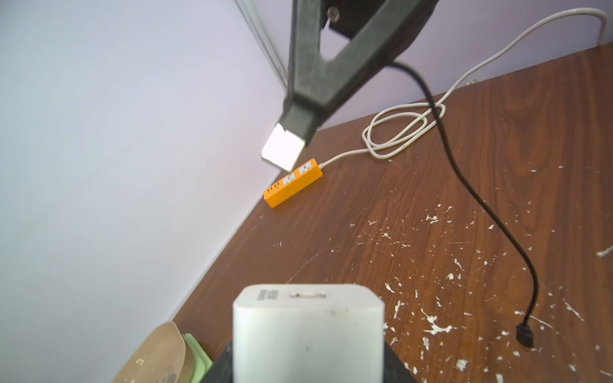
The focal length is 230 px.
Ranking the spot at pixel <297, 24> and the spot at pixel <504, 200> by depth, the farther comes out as the spot at pixel <504, 200>.
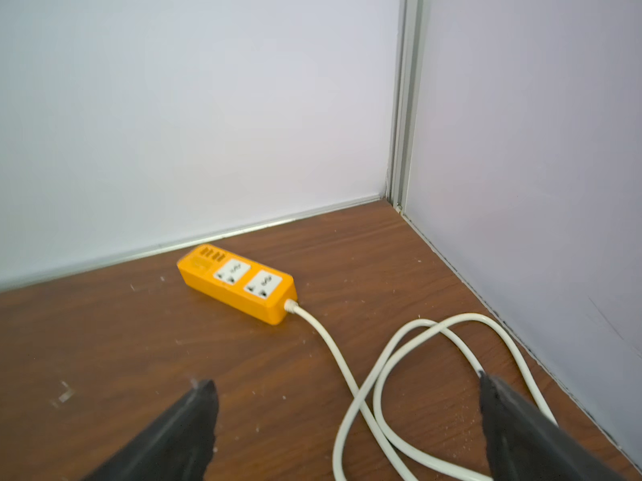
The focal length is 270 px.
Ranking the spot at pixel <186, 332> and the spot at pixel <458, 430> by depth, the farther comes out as the spot at pixel <186, 332>.
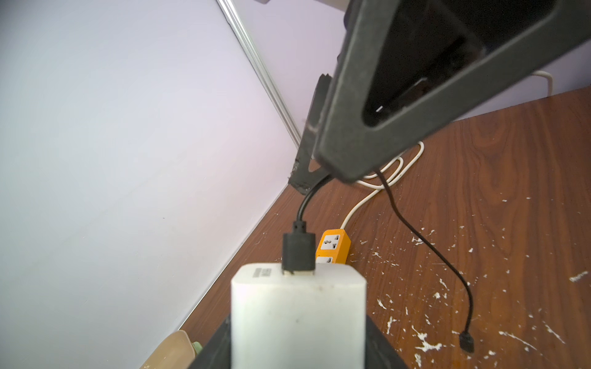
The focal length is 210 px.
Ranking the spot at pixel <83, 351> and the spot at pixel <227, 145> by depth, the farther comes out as the spot at pixel <227, 145>.
